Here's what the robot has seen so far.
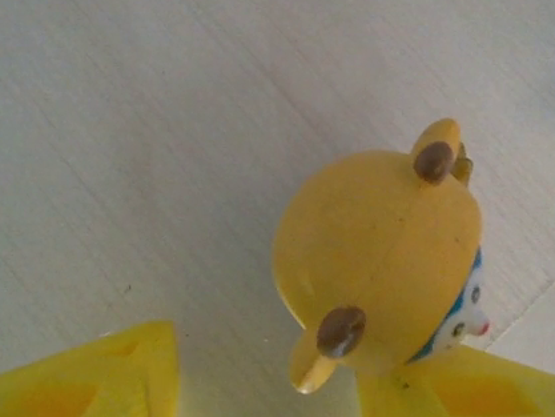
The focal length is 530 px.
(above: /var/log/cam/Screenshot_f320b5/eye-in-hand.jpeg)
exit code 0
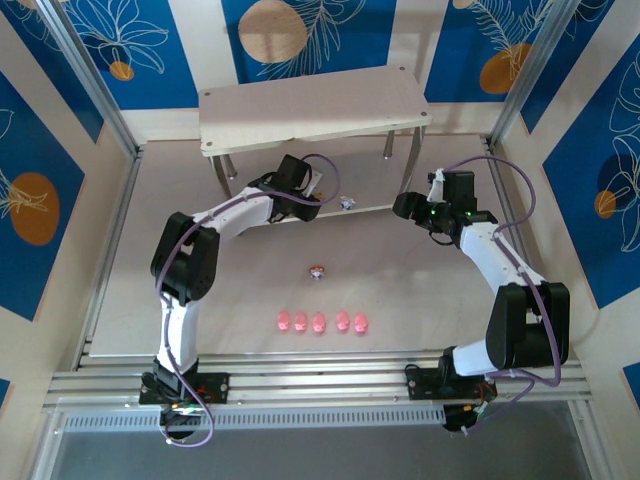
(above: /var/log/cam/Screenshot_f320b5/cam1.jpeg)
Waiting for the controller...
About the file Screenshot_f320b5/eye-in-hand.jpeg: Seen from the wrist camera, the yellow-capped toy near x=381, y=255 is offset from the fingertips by 13 millimeters to the right.
